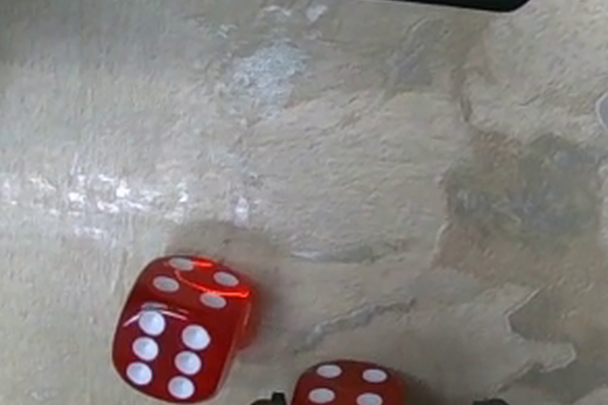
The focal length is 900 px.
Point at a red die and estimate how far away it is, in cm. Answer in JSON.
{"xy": [185, 327], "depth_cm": 13.6}
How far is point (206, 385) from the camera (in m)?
0.139
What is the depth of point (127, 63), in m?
0.141
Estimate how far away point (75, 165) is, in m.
0.148
